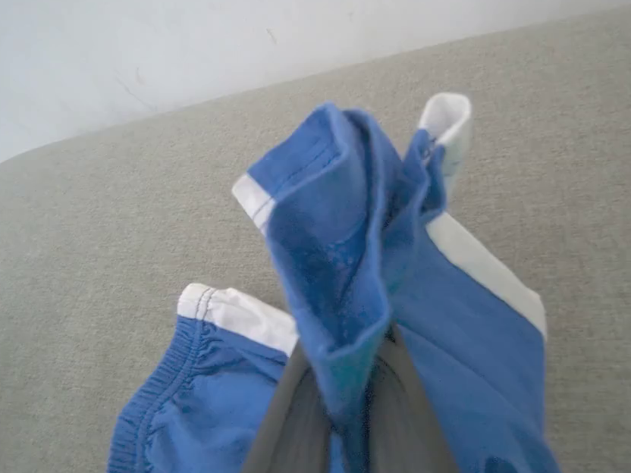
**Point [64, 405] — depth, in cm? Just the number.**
24.8

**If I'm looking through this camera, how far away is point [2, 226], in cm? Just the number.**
42.4

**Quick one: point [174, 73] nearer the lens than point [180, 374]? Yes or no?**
no

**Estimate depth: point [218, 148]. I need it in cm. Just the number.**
34.9

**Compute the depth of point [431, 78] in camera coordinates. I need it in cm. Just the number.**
30.1

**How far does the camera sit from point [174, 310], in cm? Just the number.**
25.1

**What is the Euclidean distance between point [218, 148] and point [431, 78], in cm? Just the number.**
19.7

